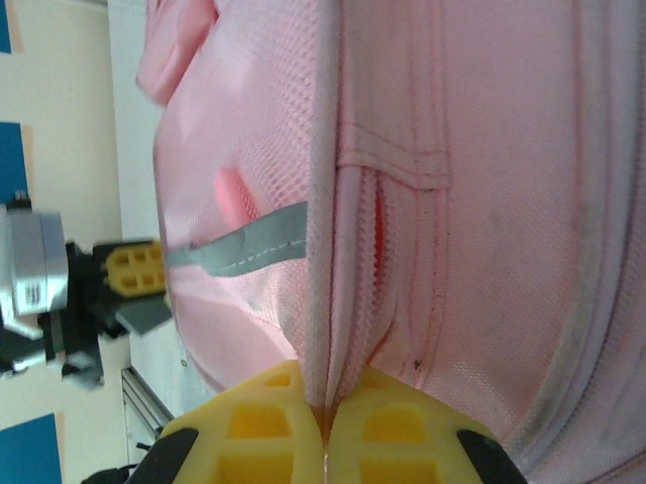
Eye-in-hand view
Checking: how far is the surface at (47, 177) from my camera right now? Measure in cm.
69 cm
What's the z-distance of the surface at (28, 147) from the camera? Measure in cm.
67 cm
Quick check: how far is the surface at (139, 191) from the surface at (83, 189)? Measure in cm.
19 cm
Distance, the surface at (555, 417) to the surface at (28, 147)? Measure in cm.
82 cm
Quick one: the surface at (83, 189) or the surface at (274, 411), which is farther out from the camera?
The surface at (83, 189)
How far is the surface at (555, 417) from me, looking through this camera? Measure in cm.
11 cm
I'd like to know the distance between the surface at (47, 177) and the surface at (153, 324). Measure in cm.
58 cm
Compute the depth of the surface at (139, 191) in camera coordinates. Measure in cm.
62 cm
